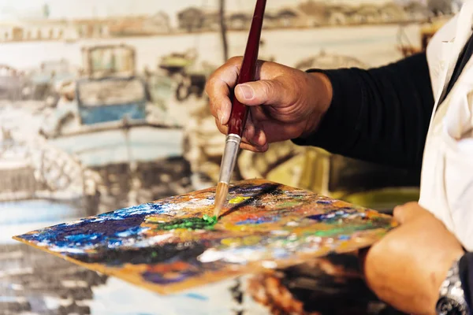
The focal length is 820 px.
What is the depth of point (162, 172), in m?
1.15
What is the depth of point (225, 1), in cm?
113.4
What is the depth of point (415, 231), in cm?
77.7
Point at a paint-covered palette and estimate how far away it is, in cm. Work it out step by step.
Pixel: (210, 242)
Opposite edges: (18, 239), (393, 220)
Size in pixels = √((393 − 18)² + (239 − 220)²) = 375 px
Real size ≈ 36.0 cm
Distance from the camera = focal length × real size ÷ size in pixels = 820 × 36.0 ÷ 375 = 78.7 cm
